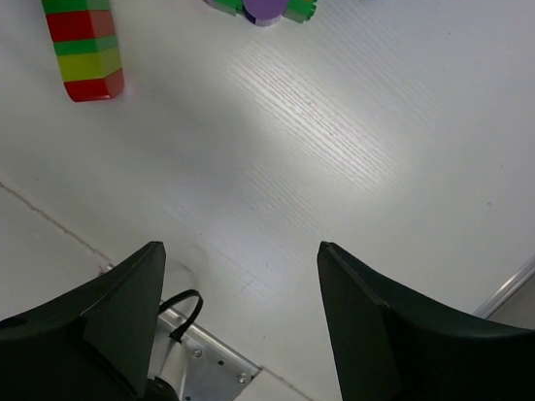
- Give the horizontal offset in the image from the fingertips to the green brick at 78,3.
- left: 11.6 centimetres
